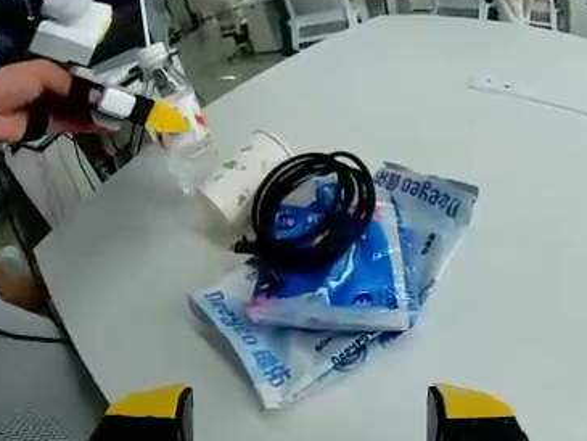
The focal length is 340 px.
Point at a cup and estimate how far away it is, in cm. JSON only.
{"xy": [229, 190], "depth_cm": 28.1}
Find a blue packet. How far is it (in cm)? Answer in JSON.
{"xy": [287, 361], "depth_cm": 19.8}
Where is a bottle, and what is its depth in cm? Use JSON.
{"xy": [190, 150], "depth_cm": 33.2}
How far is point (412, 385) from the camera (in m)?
0.175
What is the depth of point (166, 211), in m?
0.374
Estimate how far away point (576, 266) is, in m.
0.191
